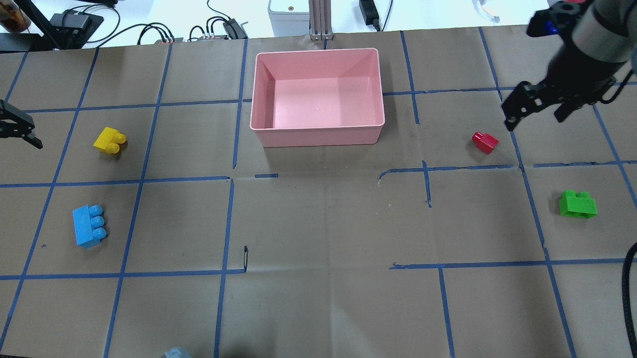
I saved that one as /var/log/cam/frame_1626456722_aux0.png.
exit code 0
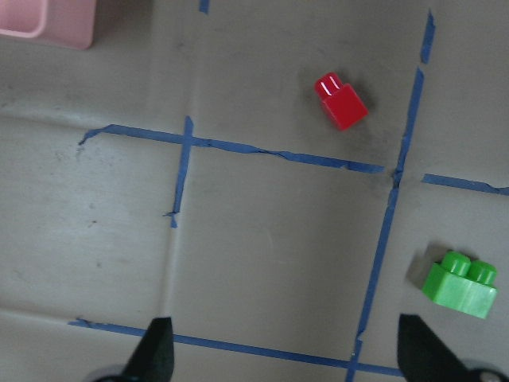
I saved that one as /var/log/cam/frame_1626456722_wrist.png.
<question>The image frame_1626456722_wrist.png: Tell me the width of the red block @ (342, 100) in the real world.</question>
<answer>3.5 cm</answer>
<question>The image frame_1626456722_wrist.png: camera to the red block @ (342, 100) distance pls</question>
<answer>37.2 cm</answer>
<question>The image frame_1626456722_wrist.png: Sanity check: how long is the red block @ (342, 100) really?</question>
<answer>5.8 cm</answer>
